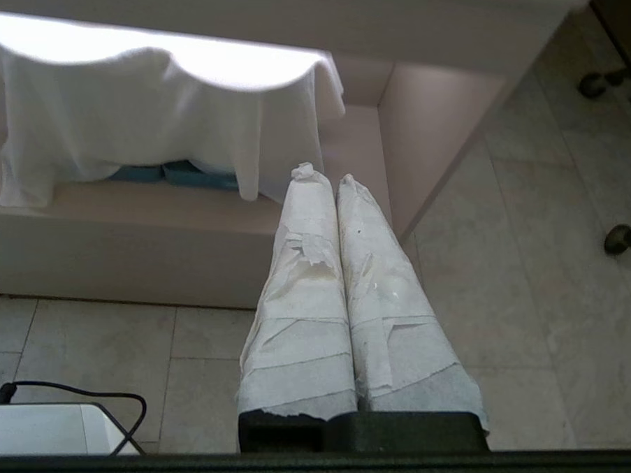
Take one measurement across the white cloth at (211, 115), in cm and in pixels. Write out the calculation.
Real size ≈ 49.5 cm
Endpoints: (5, 108), (328, 119)
Size in the image = √((328 - 5)² + (119 - 108)²) = 323 px
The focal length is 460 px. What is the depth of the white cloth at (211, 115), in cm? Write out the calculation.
Distance from the camera = focal length × real size / size in the image = 460 × 49.5 / 323 = 70.5 cm
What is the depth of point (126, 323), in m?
1.09
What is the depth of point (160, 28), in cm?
45.1
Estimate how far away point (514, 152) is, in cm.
157.1
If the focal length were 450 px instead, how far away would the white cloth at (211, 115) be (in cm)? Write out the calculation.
Distance from the camera = focal length × real size / size in the image = 450 × 49.5 / 323 = 69.0 cm
